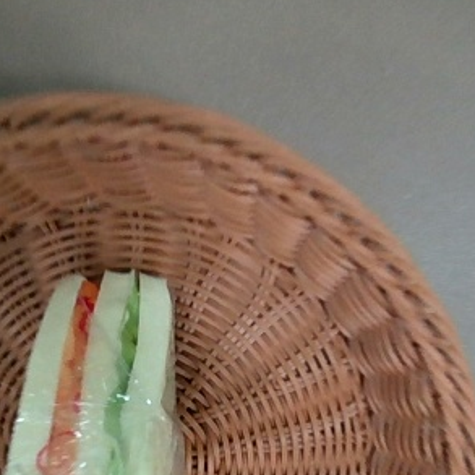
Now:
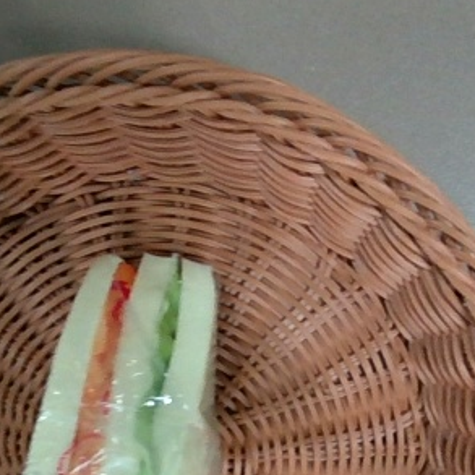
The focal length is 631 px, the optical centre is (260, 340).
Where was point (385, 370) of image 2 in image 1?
[328, 365]
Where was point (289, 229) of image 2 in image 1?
[234, 243]
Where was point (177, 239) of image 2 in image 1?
[134, 257]
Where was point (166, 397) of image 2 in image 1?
[131, 395]
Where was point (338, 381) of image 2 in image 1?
[287, 378]
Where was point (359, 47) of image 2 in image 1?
[286, 81]
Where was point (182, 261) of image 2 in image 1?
[139, 276]
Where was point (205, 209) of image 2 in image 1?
[158, 230]
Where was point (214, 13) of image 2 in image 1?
[157, 57]
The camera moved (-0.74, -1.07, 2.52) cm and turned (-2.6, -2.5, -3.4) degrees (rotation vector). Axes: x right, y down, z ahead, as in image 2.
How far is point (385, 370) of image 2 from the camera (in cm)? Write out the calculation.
Match in image 1: (328, 365)
Lens distortion: small
Corrected for the turn = (328, 365) rotated by (2.6, 2.5, 3.4) degrees = (355, 341)
Disparity in x = 355 - 385 = -30 px
Pixels from centre = 355 - 260 = 95 px
Depth = (focal length × move right - pixels from centre × move ahead) / disparity = (631 × (-0.74) - 95 × 2.52) / (-30) = (-466.94 - 239.4) / (-30) = -706.34 / (-30) = 23.5 cm
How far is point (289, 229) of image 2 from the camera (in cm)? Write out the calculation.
Match in image 1: (234, 243)
Lens distortion: small
Corrected for the turn = (234, 243) rotated by (2.6, 2.5, 3.4) degrees = (268, 213)
Disparity in x = 268 - 289 = -21 px
Pixels from centre = 268 - 260 = 8 px
Depth = (focal length × move right - pixels from centre × move ahead) / disparity = (631 × (-0.74) - 8 × 2.52) / (-21) = (-466.94 - 20.16) / (-21) = -487.1 / (-21) = 23.2 cm
